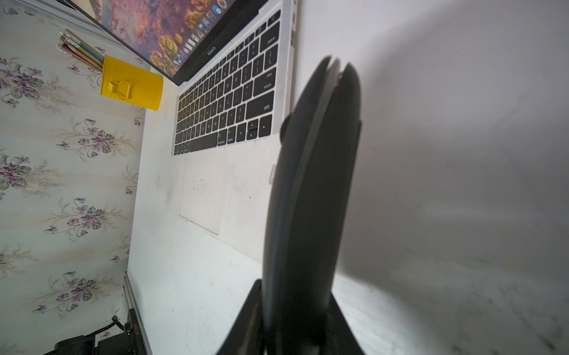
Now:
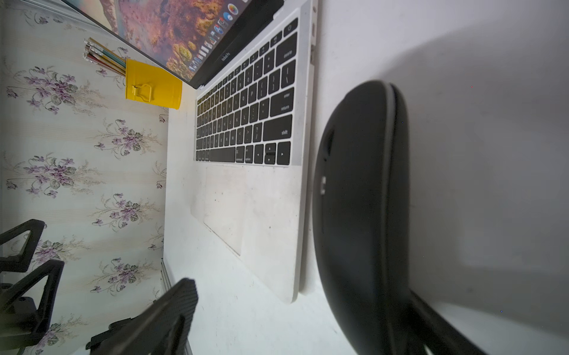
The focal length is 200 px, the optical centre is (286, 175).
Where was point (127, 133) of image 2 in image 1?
[97, 134]
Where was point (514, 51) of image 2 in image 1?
[437, 20]
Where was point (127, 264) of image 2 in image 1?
[83, 278]
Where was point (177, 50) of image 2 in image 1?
[163, 42]
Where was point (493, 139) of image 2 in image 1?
[427, 83]
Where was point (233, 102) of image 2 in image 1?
[217, 91]
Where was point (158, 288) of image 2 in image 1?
[119, 307]
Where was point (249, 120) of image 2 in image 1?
[232, 104]
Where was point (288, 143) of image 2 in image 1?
[270, 116]
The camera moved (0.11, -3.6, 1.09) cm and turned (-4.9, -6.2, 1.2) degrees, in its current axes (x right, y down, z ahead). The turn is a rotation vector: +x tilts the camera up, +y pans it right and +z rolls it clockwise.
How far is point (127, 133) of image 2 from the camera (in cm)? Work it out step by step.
In image 1: (97, 134)
Lens distortion: small
Without the rotation = (97, 134) rotated by (4.9, 6.2, -1.2) degrees = (130, 124)
Disparity in y = 124 − 133 = -9 px, too small to triangulate
Depth by eye ≈ 68.0 cm
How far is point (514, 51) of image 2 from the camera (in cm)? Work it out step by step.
In image 1: (437, 20)
Lens distortion: small, but non-square pixels can throw off triangulation
Depth by eye ≈ 6.4 cm
